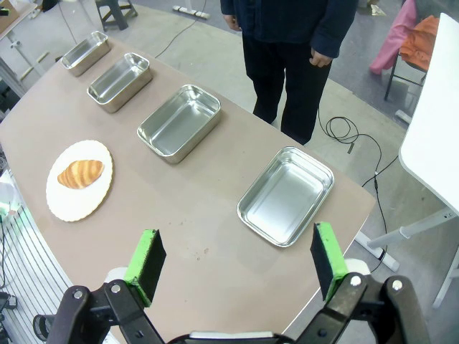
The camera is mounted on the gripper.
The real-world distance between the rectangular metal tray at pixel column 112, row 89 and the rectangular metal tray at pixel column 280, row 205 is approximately 58.5cm.
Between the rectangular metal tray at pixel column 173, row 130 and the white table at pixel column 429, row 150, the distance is 67.1cm.
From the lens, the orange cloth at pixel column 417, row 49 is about 126.8cm away.
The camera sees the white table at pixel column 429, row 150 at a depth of 54.0cm.
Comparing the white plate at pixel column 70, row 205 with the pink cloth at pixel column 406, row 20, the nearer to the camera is the white plate.
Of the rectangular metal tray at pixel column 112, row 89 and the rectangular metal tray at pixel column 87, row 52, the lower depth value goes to the rectangular metal tray at pixel column 112, row 89.
